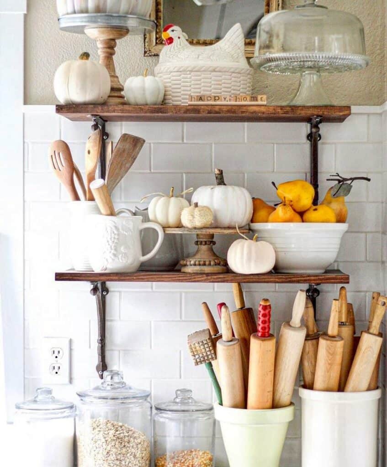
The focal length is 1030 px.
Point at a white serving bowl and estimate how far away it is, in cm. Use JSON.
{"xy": [302, 245], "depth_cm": 234.7}
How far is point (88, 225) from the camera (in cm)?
233.9
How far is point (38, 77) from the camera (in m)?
2.57
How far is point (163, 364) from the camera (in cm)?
258.4
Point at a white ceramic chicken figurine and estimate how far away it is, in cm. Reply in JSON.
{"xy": [206, 53], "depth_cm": 239.2}
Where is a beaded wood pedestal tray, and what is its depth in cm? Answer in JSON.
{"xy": [205, 250], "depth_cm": 239.4}
